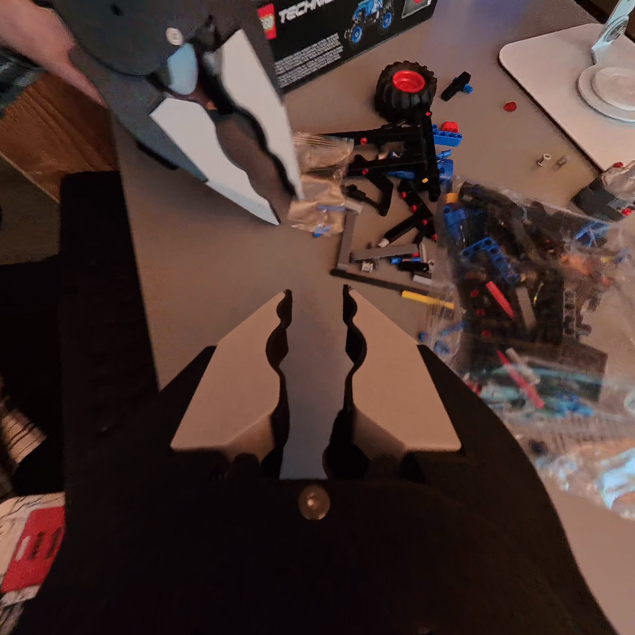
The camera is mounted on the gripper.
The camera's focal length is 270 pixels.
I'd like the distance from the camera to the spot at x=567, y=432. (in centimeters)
17.5 centimeters.
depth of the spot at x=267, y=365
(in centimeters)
8.4 centimeters.
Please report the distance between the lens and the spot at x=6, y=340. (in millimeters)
252 millimeters.
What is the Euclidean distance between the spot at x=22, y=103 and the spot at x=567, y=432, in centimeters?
82.6 centimeters.
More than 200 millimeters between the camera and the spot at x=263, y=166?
Yes.
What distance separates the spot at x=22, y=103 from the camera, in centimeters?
44.2 centimeters.
